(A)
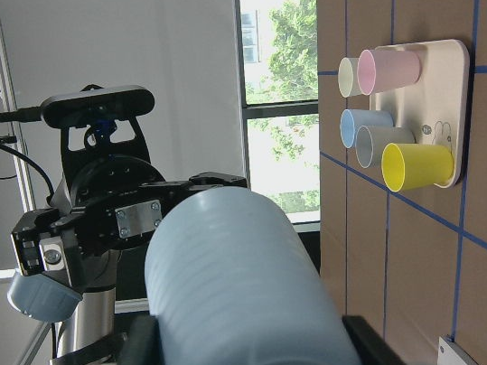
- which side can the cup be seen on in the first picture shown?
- right
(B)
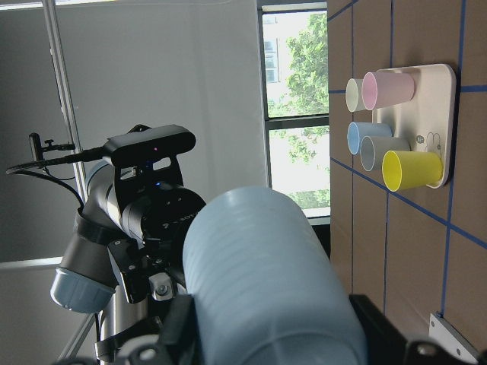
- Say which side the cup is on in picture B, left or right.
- right
